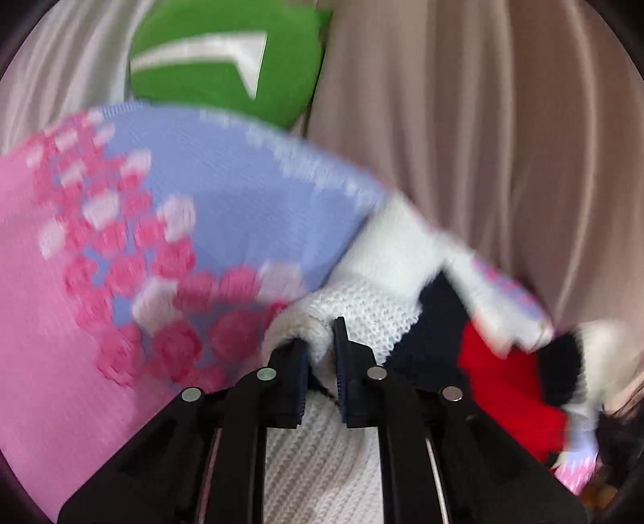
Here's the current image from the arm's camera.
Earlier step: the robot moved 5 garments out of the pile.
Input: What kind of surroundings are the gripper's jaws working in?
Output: a pile of fabrics and clothes
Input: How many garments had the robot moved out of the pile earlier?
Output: 5 garments
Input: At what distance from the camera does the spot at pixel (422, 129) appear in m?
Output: 0.29 meters
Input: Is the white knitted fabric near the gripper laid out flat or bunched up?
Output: bunched up
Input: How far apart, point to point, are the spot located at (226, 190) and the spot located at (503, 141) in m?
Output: 0.34 meters
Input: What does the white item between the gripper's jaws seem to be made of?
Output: knitted yarn
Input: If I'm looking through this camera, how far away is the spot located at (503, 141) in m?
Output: 0.23 meters
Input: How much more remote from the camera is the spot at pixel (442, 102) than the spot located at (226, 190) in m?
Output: 0.05 meters
